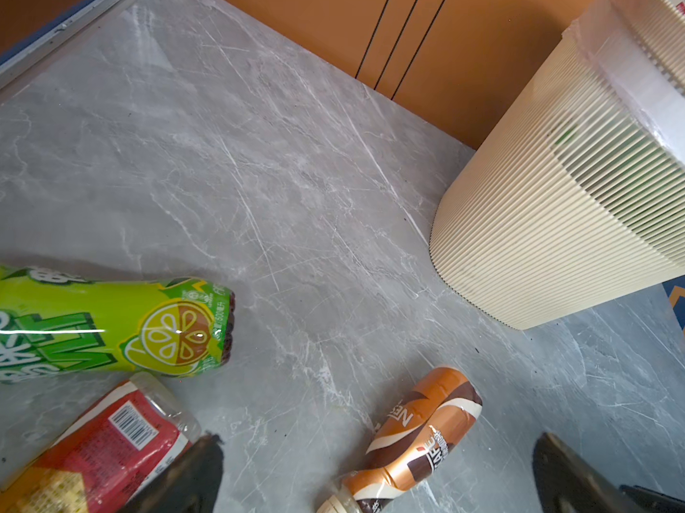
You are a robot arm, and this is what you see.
(1) Would pulling the green-labelled bottle near x=78, y=325 to the left bring it closer to the centre of the photo?
Solution: no
(2) If only the right half of the picture were kept, would the red-labelled bottle near x=78, y=465 be cropped out?
Solution: yes
